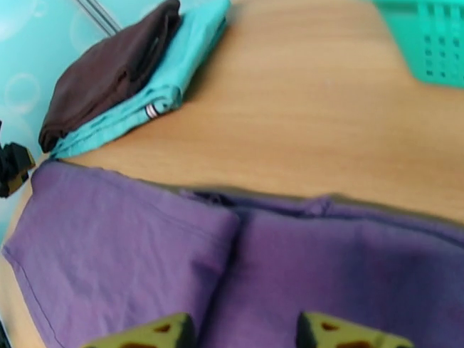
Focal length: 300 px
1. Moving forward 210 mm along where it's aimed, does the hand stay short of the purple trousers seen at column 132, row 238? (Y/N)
N.
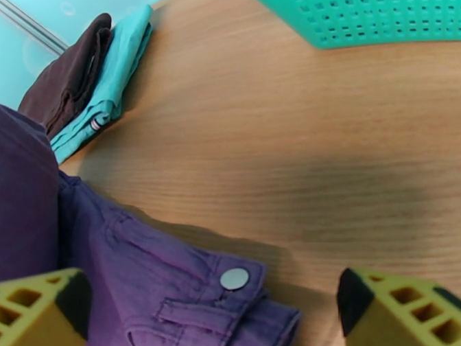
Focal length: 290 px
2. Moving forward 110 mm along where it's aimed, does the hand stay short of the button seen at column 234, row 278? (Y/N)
N.
